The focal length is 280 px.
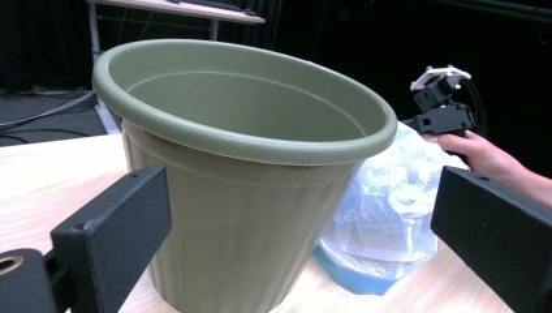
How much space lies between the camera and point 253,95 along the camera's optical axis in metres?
0.316

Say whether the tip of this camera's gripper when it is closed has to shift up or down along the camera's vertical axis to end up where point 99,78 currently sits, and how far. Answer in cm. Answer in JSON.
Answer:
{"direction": "up", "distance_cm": 5.1}

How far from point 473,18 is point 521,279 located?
141.6 centimetres

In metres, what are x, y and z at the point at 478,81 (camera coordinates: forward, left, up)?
(1.156, -0.834, 0.310)

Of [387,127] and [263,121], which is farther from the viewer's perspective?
[263,121]

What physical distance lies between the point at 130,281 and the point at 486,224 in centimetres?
9.5

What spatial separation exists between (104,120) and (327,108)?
1795mm

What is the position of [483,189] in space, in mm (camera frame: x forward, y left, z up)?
(77, -57, -9)

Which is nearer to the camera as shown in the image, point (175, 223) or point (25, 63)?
point (175, 223)

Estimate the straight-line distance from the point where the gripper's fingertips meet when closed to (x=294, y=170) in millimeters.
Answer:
35

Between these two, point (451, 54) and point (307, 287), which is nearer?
point (307, 287)

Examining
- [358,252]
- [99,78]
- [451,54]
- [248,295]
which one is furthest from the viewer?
[451,54]

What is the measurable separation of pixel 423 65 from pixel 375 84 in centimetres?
26.1

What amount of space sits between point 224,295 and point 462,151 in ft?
1.122

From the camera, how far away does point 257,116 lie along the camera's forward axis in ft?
1.061

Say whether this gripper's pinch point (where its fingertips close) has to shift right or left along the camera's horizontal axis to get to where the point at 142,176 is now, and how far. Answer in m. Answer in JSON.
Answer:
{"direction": "left", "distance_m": 0.047}

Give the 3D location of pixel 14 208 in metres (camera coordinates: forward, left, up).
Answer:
(0.306, 0.285, -0.056)

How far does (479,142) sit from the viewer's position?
366mm

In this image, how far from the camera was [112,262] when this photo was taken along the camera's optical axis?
0.207 ft

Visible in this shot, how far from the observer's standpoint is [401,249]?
0.258 metres

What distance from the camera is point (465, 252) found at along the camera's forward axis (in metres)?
0.083

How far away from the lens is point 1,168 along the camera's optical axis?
0.351 meters

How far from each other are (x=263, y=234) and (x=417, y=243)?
0.523 ft

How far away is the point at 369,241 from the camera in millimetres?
267

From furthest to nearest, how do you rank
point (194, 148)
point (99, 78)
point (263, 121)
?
1. point (263, 121)
2. point (99, 78)
3. point (194, 148)

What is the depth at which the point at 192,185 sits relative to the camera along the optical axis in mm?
159

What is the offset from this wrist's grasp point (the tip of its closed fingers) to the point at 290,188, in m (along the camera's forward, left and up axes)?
(0.045, 0.001, -0.010)
